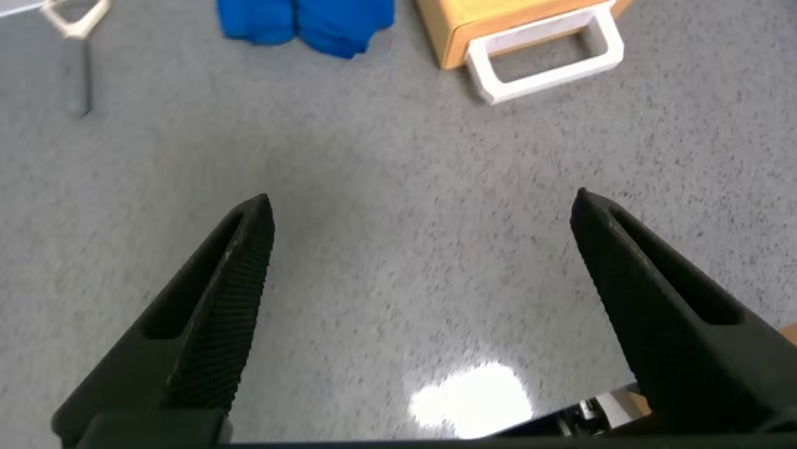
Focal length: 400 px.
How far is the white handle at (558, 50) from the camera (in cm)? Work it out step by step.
Real size ≈ 15.0 cm
Endpoints: (472, 75), (618, 33)
Size in pixels = sqrt((618 - 472)^2 + (75 - 33)^2) = 152 px
Distance = focal length * real size / size in pixels = 400 * 15.0 / 152 = 39.5 cm
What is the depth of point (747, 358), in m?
0.067
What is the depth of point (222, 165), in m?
0.406
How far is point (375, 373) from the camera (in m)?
0.375
